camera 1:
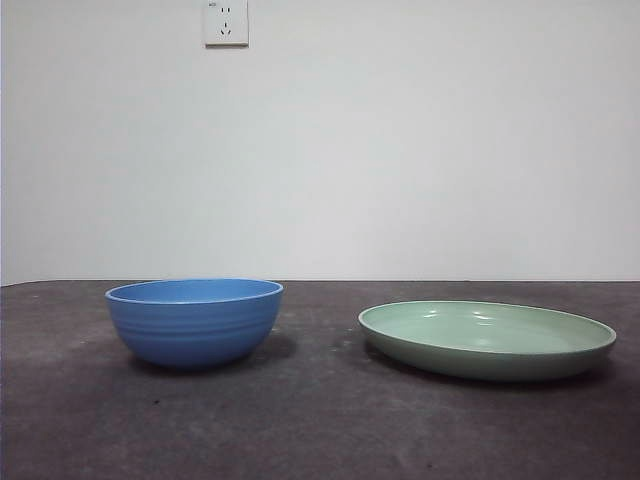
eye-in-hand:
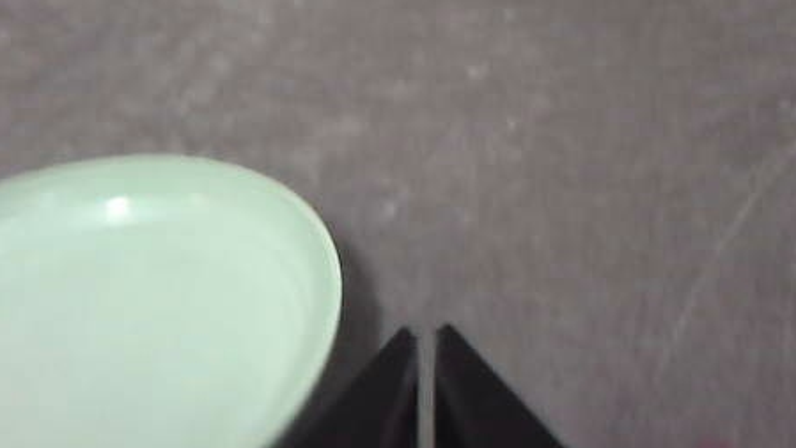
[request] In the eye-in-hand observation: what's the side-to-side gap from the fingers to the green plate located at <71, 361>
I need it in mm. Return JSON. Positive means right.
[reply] {"right_mm": -129}
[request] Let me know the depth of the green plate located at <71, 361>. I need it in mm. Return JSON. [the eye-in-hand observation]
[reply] {"estimate_mm": 294}
